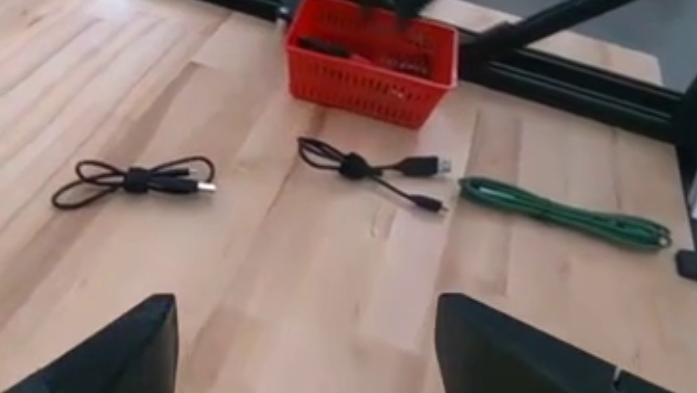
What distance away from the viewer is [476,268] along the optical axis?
0.49 m

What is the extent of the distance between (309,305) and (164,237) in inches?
4.52

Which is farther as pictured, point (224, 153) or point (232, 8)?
point (232, 8)

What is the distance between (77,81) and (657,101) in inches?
22.74

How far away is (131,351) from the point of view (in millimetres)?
77

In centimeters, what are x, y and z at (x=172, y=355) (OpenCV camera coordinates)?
(-2.9, 2.6, 9.8)

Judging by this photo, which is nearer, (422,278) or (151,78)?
(422,278)

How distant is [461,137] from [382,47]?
12.3 cm

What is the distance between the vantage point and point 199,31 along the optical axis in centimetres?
64.6

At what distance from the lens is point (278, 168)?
20.42 inches

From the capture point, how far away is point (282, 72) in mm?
621

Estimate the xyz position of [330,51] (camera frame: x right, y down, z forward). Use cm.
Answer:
(-2.0, -13.7, 59.9)

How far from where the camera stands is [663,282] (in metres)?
0.52

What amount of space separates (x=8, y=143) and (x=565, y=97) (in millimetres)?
532

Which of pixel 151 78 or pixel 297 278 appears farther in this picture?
pixel 151 78

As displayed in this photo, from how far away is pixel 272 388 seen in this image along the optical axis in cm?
37.3

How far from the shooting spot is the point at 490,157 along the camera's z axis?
59.5cm
